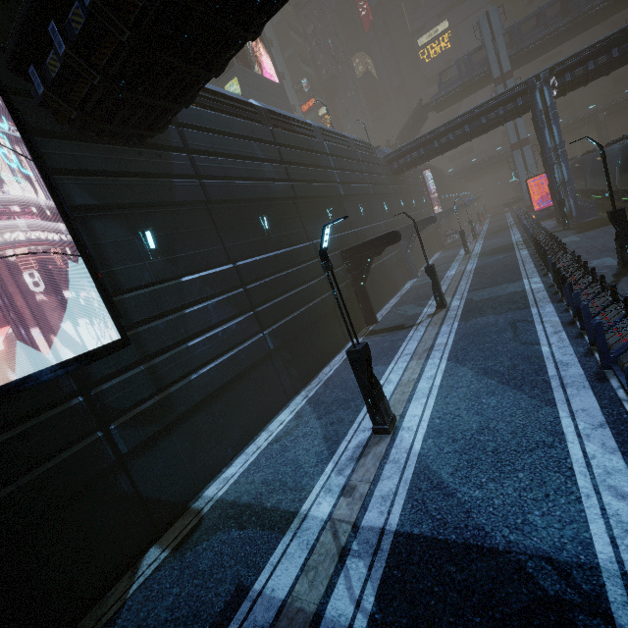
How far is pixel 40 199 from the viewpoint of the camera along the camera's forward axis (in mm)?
7227

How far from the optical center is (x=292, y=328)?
44.9ft

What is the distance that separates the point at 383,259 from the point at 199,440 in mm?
19640

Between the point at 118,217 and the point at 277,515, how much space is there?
878 centimetres

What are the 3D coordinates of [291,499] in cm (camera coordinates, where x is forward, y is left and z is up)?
(735, 52, -435)

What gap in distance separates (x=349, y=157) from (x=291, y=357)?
17.5m

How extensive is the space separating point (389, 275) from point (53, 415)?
23.0 metres

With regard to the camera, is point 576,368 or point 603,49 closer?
point 576,368

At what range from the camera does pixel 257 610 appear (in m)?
5.16

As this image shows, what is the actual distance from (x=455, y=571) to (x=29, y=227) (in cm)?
1061

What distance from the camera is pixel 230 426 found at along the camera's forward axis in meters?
10.3

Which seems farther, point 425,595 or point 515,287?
point 515,287

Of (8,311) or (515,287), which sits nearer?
(8,311)

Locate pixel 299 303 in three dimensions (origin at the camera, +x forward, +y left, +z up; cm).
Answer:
(1448, 66, 48)

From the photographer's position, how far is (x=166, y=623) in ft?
18.2

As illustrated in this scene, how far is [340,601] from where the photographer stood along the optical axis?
4.83 m

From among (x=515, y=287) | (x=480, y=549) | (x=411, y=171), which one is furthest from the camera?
(x=411, y=171)

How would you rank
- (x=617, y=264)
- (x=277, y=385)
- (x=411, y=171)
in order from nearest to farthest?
(x=277, y=385)
(x=617, y=264)
(x=411, y=171)

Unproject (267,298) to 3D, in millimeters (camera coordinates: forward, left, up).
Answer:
(12781, 1897, 619)

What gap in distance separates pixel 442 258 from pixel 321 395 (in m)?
28.8

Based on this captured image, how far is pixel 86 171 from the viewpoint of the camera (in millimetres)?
8211

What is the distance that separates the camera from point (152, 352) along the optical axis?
28.0 ft

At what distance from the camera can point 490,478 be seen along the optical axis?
5930mm
